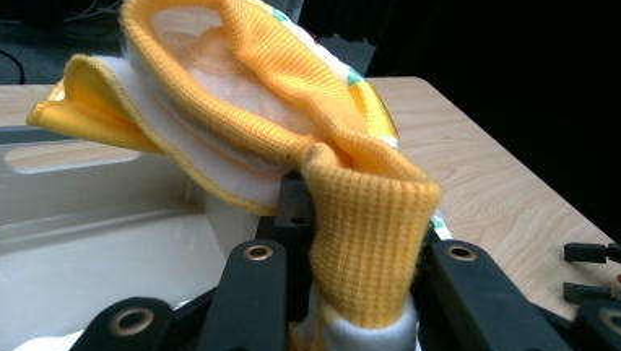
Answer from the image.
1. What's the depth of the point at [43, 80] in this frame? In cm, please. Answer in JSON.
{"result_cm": 135.1}
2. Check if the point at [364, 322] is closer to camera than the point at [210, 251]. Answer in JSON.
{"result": true}
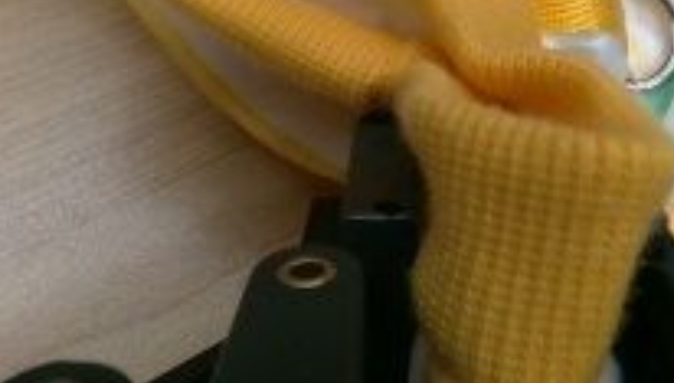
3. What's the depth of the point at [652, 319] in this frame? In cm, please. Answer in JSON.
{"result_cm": 7.2}
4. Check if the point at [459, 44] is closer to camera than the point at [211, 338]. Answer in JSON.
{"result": true}
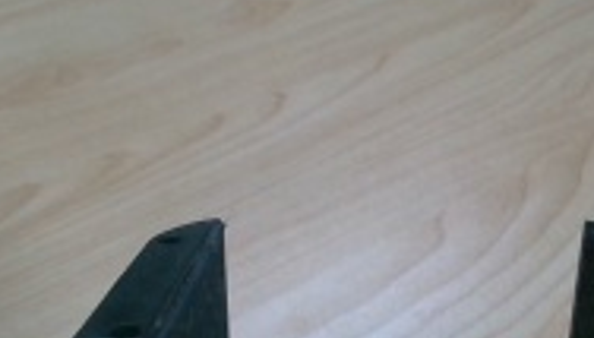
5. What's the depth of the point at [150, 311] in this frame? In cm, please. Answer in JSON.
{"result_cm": 7.6}
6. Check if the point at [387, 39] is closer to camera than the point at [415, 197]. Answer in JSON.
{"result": false}
